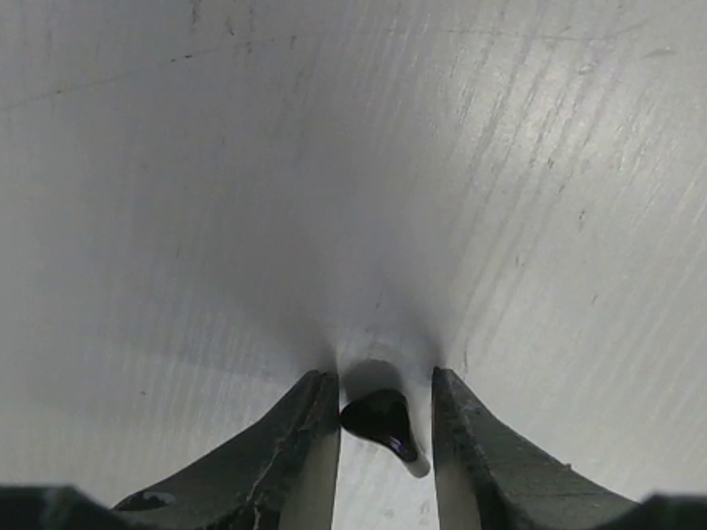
| depth excess of the point at (118, 462) over the point at (513, 134) | 38 mm. |
| true distance the point at (118, 462) to the point at (699, 336) | 146 mm. |
| distance camera to the point at (204, 43) | 110 mm. |
| estimated depth of the point at (574, 358) | 146 mm. |
| the point at (343, 432) distance from lens | 155 mm. |
| the point at (699, 336) depth | 144 mm. |
| sensor-to-point at (179, 462) distance | 158 mm. |
| the point at (574, 358) → the point at (343, 432) length | 59 mm. |
